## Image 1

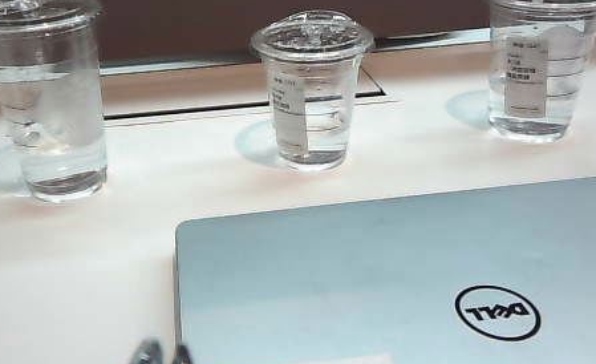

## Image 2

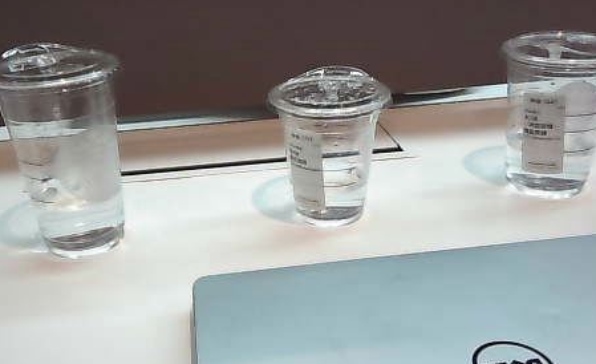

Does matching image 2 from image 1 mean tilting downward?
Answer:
No.
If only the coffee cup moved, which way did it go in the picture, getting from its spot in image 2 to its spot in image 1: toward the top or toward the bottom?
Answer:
Toward the top.
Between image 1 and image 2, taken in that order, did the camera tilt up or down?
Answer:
Up.
